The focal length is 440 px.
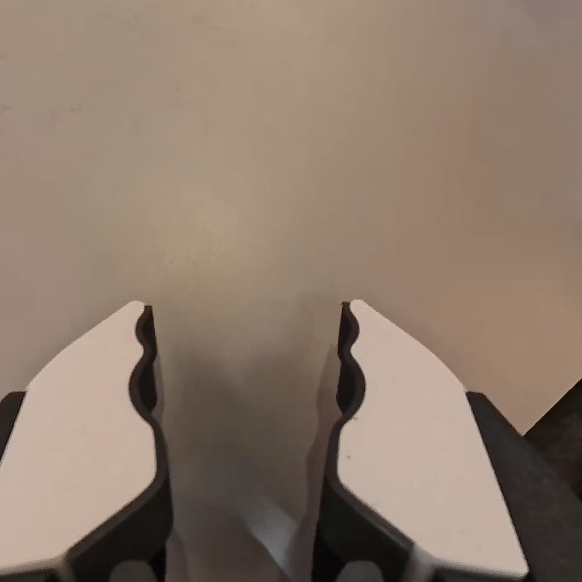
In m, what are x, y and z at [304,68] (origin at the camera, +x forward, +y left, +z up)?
(0.199, -0.003, 0.092)

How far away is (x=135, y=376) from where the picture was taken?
0.09 metres

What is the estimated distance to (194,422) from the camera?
0.14 meters

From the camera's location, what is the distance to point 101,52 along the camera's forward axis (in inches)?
7.21

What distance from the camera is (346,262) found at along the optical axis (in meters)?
0.17

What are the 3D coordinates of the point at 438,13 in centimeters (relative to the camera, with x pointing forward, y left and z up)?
(22.3, -6.4, 12.3)

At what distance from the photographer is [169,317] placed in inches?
5.98

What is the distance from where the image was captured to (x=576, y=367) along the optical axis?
0.17 metres

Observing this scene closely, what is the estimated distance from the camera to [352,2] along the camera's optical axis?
0.708 feet

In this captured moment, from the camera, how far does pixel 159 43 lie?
0.623 feet

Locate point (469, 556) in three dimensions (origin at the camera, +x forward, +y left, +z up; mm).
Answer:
(60, -24, -38)

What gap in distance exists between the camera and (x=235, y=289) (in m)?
0.16
